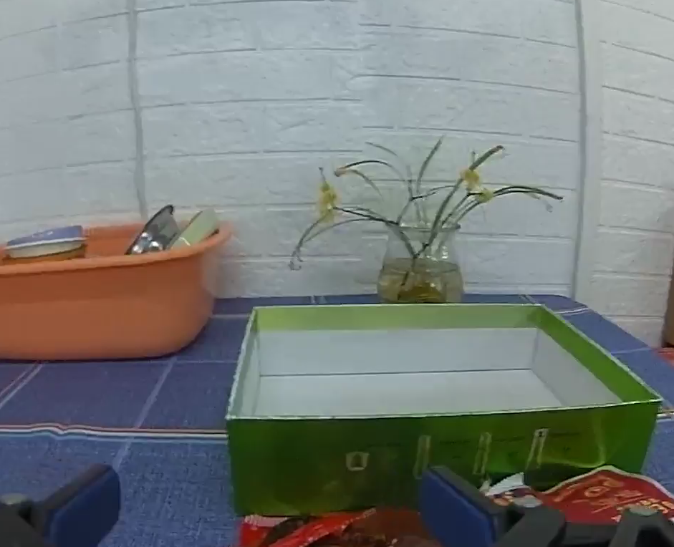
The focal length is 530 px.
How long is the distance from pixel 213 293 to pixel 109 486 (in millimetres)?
519

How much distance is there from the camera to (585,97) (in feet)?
2.377

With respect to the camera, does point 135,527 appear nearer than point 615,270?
Yes

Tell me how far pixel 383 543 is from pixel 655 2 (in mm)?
917

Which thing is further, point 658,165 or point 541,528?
point 658,165

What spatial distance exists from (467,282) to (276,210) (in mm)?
298

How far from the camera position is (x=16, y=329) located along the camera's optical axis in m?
0.491

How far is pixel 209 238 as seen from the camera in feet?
1.808

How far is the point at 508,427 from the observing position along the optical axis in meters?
0.283

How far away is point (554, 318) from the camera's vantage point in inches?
18.15

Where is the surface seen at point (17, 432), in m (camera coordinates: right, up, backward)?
(-0.261, -0.125, -0.367)

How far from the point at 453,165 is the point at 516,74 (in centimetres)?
17.5

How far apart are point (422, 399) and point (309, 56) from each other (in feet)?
1.605

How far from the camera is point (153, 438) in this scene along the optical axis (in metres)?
0.373

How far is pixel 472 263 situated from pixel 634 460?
49.8cm

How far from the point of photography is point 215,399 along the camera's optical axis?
0.441m

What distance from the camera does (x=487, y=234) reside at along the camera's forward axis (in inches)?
30.32

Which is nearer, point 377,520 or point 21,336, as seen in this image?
point 377,520

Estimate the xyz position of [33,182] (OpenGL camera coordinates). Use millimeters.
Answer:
(-445, 149, -699)

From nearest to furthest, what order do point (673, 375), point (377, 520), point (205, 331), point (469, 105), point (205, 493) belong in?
point (377, 520) < point (205, 493) < point (673, 375) < point (205, 331) < point (469, 105)

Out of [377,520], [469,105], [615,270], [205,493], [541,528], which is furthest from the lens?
[615,270]

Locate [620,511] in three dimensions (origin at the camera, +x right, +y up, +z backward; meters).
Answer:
(0.142, -0.109, -0.215)

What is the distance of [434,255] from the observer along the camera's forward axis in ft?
2.129
